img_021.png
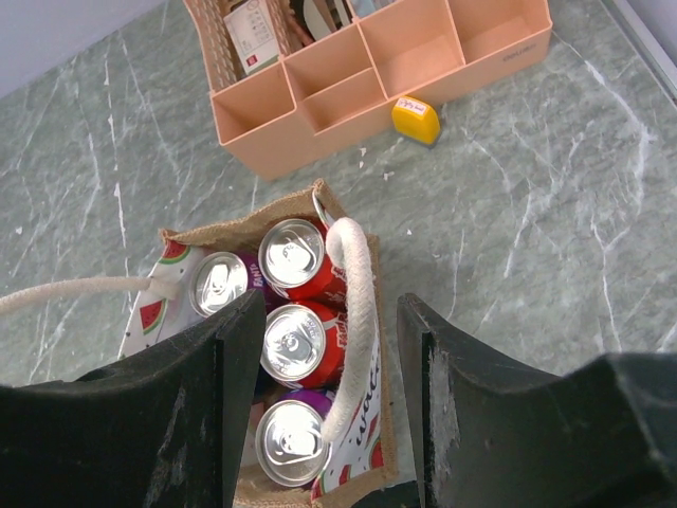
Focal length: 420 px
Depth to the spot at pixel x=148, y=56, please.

60.1 centimetres

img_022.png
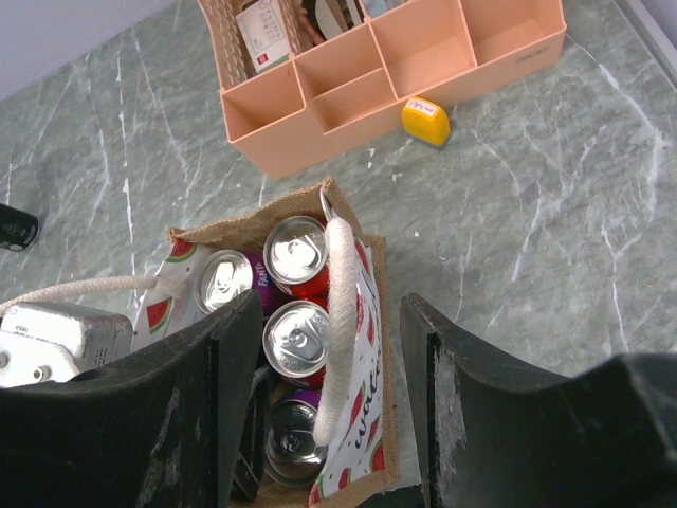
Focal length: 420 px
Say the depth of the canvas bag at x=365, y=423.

28.6 centimetres

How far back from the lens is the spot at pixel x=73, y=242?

55.7 centimetres

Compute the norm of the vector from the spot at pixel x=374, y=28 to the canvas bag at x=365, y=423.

34.3 centimetres

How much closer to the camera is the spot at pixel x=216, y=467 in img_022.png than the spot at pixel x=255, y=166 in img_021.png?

34.4 centimetres

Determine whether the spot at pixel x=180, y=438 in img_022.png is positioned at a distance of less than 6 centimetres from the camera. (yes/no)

No

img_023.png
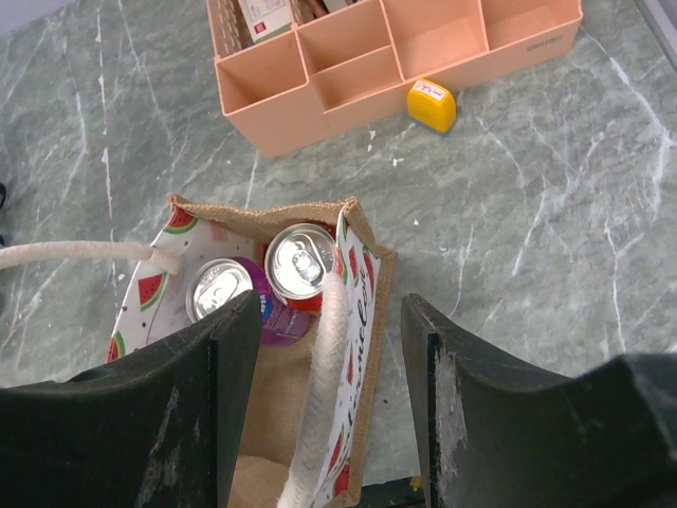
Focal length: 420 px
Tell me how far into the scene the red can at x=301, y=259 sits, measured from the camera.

28.9 centimetres

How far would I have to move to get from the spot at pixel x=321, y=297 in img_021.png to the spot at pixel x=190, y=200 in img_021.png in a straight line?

26.9 centimetres

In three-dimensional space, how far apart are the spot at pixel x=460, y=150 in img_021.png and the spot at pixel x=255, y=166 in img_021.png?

21.4 centimetres

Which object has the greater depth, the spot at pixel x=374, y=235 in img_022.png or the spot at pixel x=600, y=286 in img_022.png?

The spot at pixel x=374, y=235 in img_022.png

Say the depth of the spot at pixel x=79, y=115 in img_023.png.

54.7 centimetres

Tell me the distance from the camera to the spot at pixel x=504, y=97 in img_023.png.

40.2 centimetres

